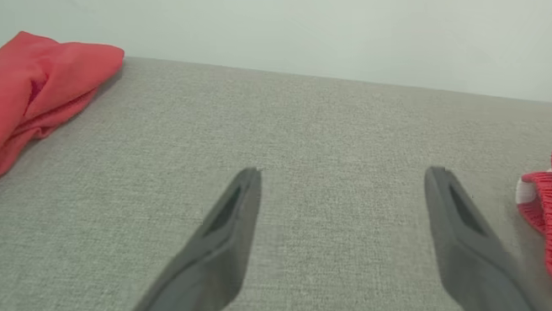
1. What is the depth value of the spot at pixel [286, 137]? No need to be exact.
Close to 0.32 metres.
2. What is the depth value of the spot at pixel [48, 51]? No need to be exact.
Close to 0.41 metres.
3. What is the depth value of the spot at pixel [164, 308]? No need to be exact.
Close to 0.07 metres.
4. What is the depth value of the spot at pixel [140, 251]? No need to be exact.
Close to 0.22 metres.
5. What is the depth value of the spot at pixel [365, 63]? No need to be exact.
Close to 0.60 metres.
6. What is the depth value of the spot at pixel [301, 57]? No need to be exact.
Close to 0.61 metres.
